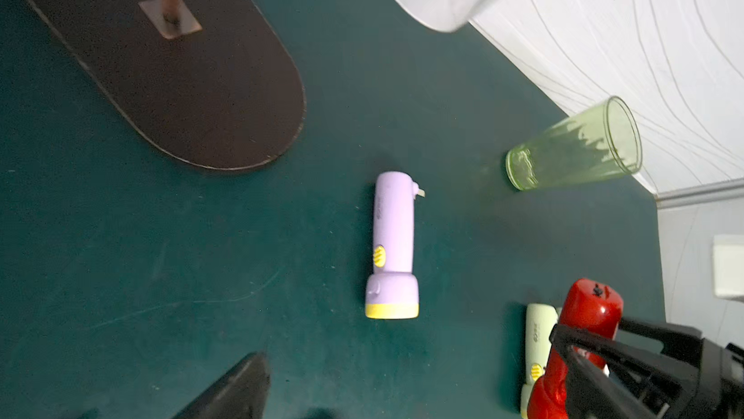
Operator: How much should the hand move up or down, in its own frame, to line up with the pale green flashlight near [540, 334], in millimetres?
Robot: down: 207 mm
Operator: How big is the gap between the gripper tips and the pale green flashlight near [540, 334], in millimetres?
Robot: ~319 mm
